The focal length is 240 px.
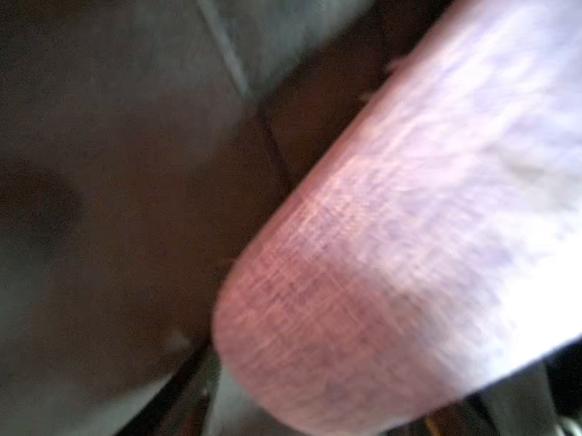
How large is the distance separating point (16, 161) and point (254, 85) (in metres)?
0.061

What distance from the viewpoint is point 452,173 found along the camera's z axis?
0.049 meters

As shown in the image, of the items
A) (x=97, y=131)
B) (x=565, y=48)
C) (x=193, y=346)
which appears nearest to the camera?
(x=565, y=48)

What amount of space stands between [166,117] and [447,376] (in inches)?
3.74

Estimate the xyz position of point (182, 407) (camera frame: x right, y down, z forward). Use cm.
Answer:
(-3.2, 5.2, 7.5)

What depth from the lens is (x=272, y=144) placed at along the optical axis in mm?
69

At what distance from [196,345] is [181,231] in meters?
0.047

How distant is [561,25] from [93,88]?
0.096 meters

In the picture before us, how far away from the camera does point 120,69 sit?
5.6cm

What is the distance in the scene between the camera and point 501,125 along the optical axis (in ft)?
0.149

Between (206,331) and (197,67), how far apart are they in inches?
3.33

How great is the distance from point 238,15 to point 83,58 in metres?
0.035

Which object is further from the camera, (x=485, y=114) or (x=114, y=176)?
(x=114, y=176)

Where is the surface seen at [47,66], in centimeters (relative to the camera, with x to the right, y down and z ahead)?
(-5.3, -3.1, 5.5)

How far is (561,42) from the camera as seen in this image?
0.136ft

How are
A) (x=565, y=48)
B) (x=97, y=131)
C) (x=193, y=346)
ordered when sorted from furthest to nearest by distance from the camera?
(x=193, y=346)
(x=97, y=131)
(x=565, y=48)

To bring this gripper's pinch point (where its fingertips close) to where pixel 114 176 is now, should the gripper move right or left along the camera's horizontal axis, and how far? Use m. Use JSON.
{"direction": "left", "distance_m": 0.052}

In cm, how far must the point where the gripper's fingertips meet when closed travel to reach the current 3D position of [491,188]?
8.1

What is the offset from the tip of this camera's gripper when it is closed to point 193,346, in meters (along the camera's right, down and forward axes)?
(-0.042, -0.001, 0.004)

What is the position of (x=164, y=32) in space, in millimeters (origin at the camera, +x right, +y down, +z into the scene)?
(-27, -38, 54)

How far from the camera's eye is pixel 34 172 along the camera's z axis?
2.56 inches

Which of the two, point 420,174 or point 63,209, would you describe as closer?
point 420,174

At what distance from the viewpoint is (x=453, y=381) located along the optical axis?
0.205 ft

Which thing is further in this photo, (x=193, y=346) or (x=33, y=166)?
(x=193, y=346)

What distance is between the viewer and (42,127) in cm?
6.0

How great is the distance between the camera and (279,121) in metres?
0.065
